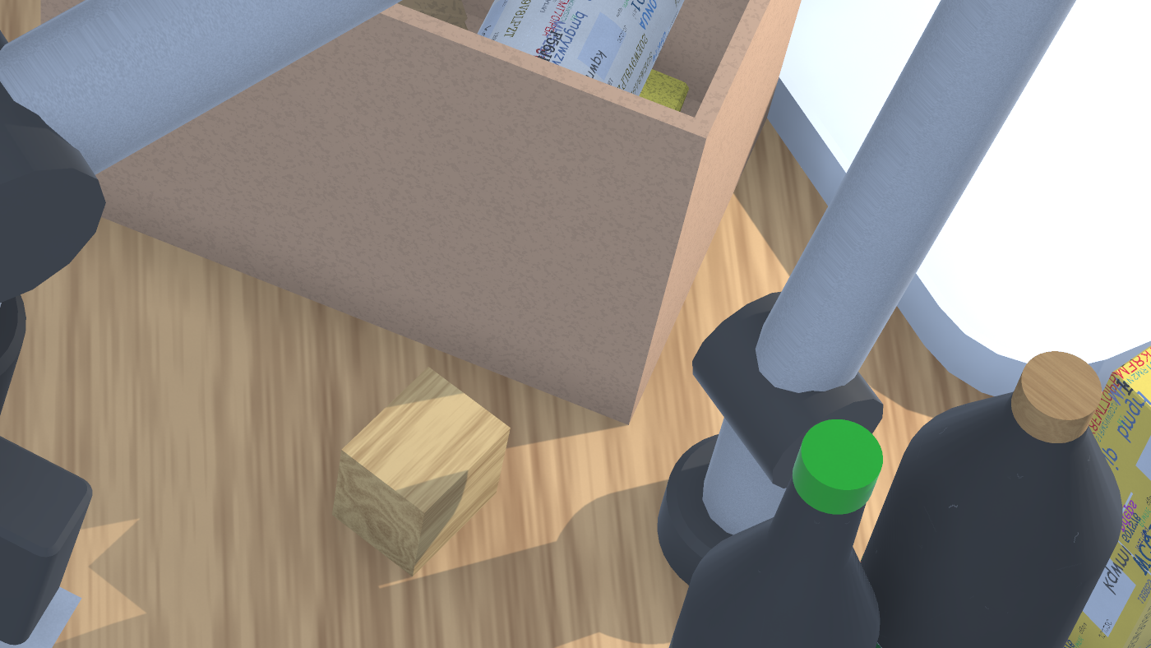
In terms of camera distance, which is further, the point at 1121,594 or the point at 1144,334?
the point at 1144,334

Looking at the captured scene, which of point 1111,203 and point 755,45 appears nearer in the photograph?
point 755,45

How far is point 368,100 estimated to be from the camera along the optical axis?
57.64 inches

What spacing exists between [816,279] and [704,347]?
82 millimetres

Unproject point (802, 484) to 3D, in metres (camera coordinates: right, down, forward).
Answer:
(0.082, 0.058, 1.227)

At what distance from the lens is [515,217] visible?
1.490 m

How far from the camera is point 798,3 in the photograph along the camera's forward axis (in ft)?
5.284

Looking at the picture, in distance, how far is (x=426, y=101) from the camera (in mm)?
1450

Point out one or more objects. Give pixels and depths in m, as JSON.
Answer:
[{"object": "block", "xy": [420, 470], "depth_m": 1.487}]

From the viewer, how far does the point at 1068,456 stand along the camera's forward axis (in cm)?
125.7

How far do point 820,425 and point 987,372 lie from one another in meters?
0.390

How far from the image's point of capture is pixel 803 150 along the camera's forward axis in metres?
1.672

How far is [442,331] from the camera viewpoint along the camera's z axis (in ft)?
5.177

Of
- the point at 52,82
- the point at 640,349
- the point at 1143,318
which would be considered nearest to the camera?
the point at 52,82

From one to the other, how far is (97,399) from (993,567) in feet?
1.532

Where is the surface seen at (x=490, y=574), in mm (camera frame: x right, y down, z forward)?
(-38, 112, 1526)

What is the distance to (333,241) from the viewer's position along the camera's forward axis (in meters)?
1.554

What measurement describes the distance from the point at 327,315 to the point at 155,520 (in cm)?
13.8
